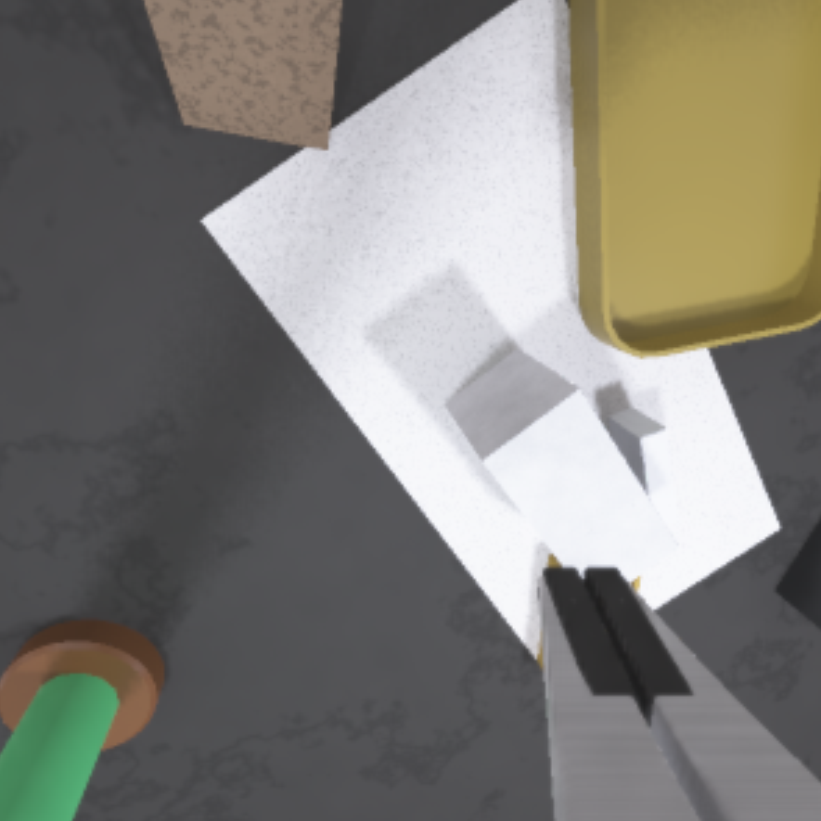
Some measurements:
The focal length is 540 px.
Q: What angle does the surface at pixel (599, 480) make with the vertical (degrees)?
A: 90 deg
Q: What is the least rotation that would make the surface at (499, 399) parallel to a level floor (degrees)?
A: 90 deg
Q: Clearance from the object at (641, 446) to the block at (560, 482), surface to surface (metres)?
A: 0.010 meters
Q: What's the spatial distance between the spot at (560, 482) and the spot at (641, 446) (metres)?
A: 0.085 meters
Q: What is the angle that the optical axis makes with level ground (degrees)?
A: 68 deg
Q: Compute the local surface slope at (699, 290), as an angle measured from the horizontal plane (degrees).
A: 0 deg
